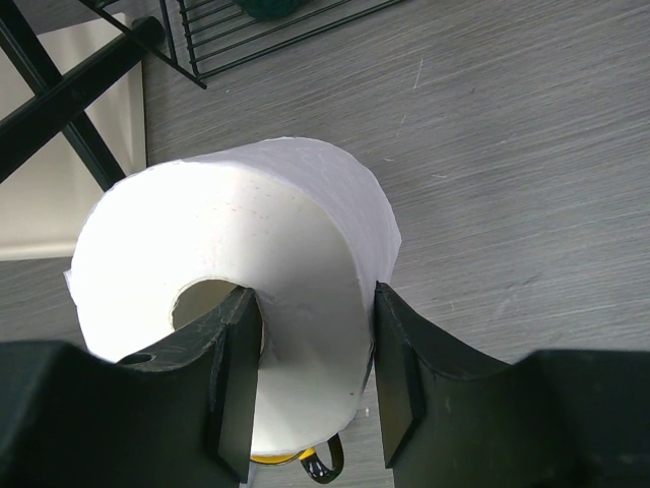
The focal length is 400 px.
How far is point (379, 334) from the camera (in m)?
0.130
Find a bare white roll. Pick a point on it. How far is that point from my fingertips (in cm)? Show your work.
Where the fingertips would meet: pixel (319, 291), depth ≈ 14.9 cm
Bare white roll: pixel (280, 218), depth ≈ 11.6 cm
Ahead = object depth - fingertip depth = 11.6 - 14.9 = -3.3 cm
Right of the fingertips ≈ -1.1 cm
Down from the fingertips ≈ -2.5 cm
Straight-line distance = √(ahead² + right² + down²) = √((-3.3)² + (-1.1)² + (-2.5)²) = 4.3 cm
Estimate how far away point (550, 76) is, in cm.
33.0
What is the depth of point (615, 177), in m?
0.316
